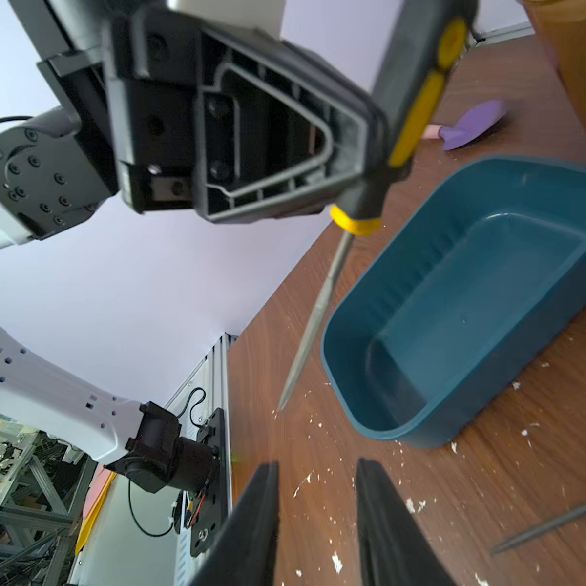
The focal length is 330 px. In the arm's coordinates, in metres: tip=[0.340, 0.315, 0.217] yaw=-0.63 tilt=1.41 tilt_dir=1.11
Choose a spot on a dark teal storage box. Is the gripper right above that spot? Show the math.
Dark teal storage box: pixel (501, 257)
Going straight down, the gripper lands at: (301, 481)
Error right in the image ≈ 0.077 m
Error up in the image ≈ 0.222 m
Image right, in the arm's axes = (cos(yaw), sin(yaw)) = (cos(-0.63), sin(-0.63)) = (0.808, -0.589)
Image up, in the arm's axes = (-sin(yaw), cos(yaw)) = (0.589, 0.808)
Move = error right * image right + error up * image up = 0.077 * (0.808, -0.589) + 0.222 * (0.589, 0.808) = (0.193, 0.134) m
Target = tip + move = (0.340, 0.315) + (0.193, 0.134) = (0.533, 0.449) m
Length of the move = sqrt(0.193^2 + 0.134^2) = 0.235 m
Lined up (within 0.02 m)? 0.235 >= 0.02, so no
